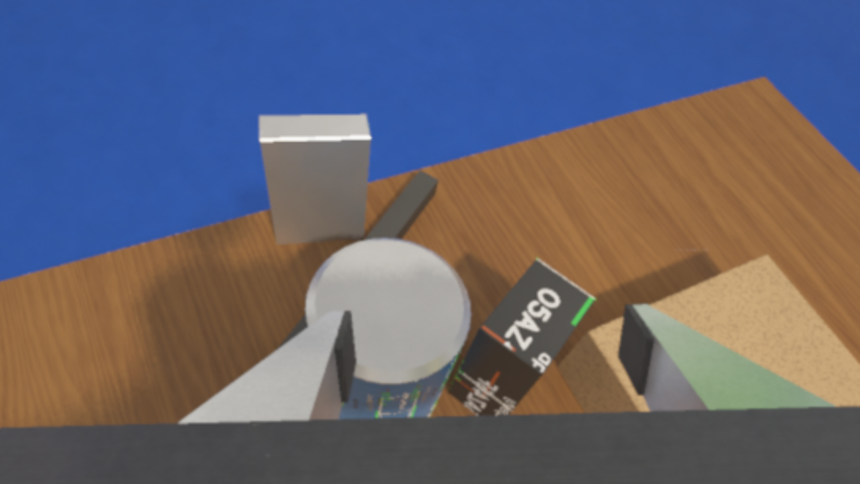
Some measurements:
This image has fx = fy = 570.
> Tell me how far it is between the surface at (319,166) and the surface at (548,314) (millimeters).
155
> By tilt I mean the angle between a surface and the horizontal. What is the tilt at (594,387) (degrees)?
90
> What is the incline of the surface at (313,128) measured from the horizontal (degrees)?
0
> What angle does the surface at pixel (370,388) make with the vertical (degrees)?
1
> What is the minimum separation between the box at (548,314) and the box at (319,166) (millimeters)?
113
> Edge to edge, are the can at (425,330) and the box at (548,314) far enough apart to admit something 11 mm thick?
nope
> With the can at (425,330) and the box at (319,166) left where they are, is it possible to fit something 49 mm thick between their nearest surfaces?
yep
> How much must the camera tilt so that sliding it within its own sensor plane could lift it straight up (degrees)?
54
